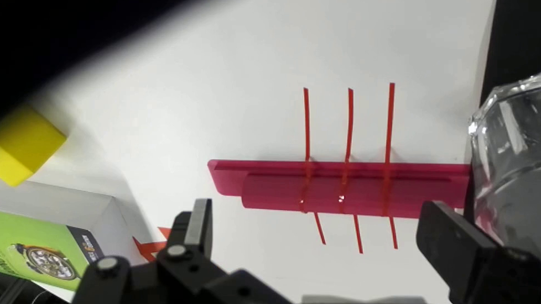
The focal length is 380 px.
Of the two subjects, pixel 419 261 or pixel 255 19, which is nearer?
pixel 255 19

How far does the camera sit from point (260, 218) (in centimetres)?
35.7

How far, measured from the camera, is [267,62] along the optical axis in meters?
0.246

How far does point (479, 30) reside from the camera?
20.7 cm

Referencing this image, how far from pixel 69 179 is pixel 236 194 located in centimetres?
19.4

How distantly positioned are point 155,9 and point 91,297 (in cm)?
19.7

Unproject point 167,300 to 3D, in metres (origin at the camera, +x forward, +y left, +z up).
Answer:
(0.109, 0.031, -0.044)

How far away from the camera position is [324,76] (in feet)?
0.800

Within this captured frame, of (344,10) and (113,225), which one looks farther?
(113,225)

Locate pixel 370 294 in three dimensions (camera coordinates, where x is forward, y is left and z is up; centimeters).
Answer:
(39.8, -10.4, -14.9)

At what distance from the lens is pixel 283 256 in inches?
15.35

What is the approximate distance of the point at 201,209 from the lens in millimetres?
143

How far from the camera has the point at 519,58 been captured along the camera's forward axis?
210 mm

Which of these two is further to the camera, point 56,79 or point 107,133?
point 107,133

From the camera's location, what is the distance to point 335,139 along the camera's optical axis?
0.901 ft

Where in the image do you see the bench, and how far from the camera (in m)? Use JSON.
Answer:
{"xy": [222, 66], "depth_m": 0.256}

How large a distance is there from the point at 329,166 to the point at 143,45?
0.160m

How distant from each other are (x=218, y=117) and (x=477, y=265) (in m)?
0.202
